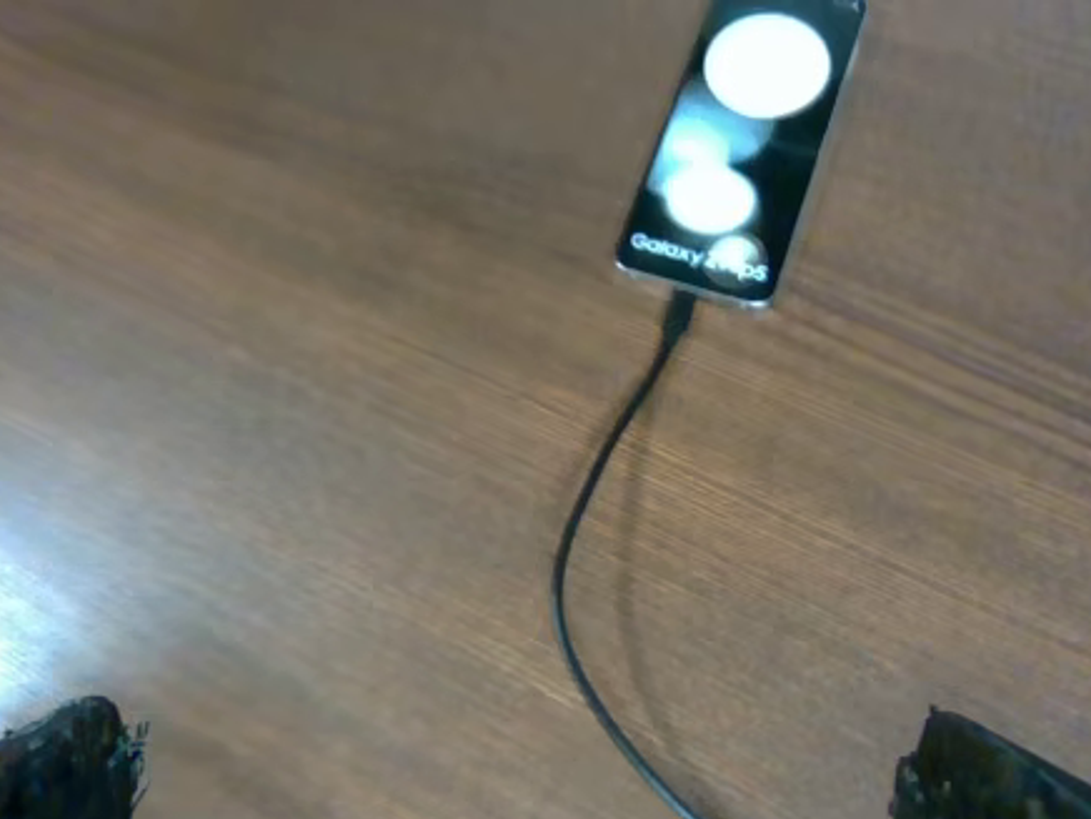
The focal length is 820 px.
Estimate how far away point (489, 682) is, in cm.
31.8
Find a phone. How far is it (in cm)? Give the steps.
Position in the image: (719, 201)
Endpoints: (672, 109), (818, 162)
Size in pixels = sqrt((818 - 672)**2 + (162 - 109)**2) = 155 px
True size ~ 7.1 cm
Depth = focal length * true size / size in pixels = 820 * 7.1 / 155 = 37.6 cm
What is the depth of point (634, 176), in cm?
37.8
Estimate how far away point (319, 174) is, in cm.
39.9
